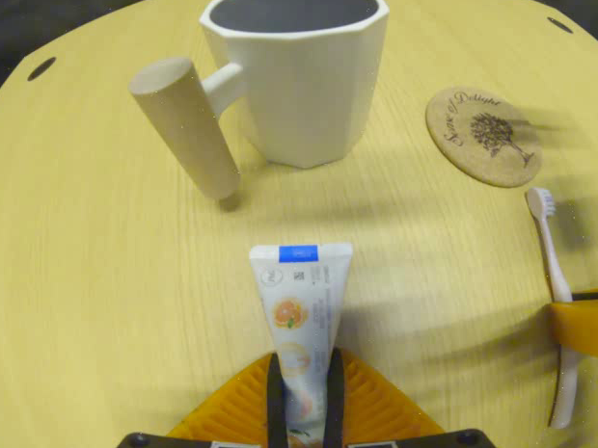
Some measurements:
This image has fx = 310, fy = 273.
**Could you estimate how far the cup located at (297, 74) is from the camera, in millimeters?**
109 millimeters.

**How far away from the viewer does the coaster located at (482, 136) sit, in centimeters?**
18.2 centimeters.

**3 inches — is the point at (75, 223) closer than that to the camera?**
No.

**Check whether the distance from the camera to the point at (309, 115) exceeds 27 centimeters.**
No.

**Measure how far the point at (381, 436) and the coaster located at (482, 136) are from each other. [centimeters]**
21.0 centimeters.

